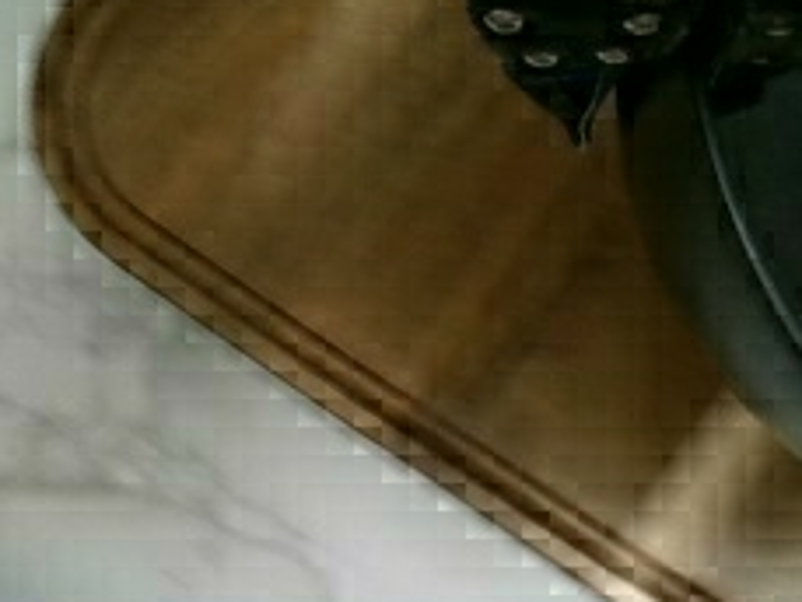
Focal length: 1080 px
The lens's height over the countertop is 0.315 meters.
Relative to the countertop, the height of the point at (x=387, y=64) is 0.015 meters.
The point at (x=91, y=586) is 0.000 meters above the countertop.
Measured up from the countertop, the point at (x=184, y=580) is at 0.000 meters.
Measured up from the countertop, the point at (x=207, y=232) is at 0.016 meters.
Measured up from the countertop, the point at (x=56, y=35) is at 0.017 meters.
